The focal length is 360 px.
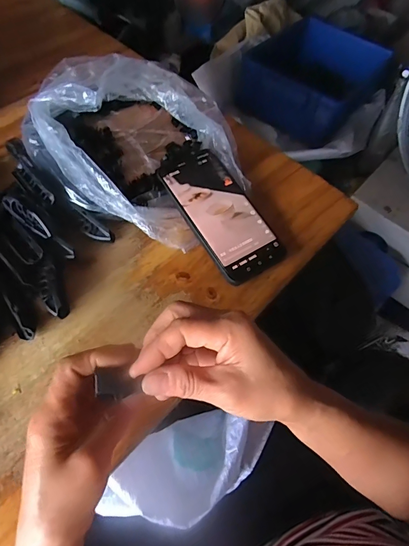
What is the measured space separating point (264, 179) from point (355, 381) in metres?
0.93

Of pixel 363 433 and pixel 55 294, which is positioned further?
pixel 55 294

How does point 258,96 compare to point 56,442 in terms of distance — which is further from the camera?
point 258,96

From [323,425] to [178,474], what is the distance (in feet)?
1.01

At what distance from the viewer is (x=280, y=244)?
40.3 centimetres

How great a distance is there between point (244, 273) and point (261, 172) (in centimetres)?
15.0

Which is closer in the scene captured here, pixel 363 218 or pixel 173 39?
pixel 363 218

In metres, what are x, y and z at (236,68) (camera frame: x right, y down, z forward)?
(0.075, -0.484, 0.851)

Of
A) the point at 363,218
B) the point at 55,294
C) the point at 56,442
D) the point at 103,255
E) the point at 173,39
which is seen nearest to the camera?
the point at 56,442

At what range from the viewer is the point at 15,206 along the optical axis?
0.37 meters

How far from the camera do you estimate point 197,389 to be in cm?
22.8

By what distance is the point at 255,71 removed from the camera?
83.0 cm

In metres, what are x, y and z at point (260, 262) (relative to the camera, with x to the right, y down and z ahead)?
(0.060, -0.011, 0.385)

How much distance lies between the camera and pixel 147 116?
1.642 feet

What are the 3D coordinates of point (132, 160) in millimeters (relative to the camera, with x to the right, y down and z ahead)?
(-91, -143, 456)

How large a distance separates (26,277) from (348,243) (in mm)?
570

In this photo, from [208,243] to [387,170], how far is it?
645 millimetres

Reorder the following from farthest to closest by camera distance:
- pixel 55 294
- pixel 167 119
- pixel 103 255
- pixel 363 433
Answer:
pixel 167 119 → pixel 103 255 → pixel 55 294 → pixel 363 433

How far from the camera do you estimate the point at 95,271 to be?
37.5 centimetres

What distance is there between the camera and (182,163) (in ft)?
1.38

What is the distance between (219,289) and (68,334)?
15.5cm

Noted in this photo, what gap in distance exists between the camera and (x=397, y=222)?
2.527ft

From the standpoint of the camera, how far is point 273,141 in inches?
35.66
